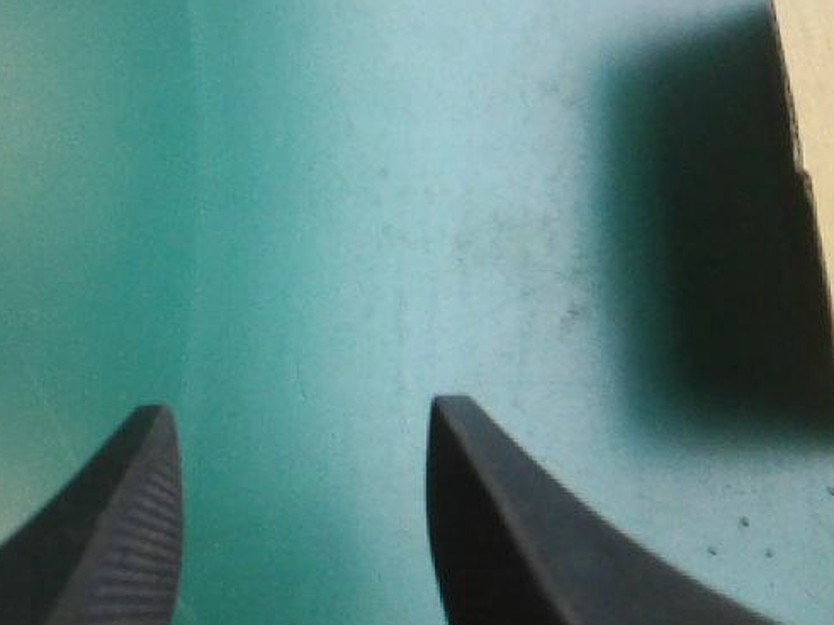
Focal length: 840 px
jaw tip to the teal-green cover near 354,131 distance ... 7.9 inches
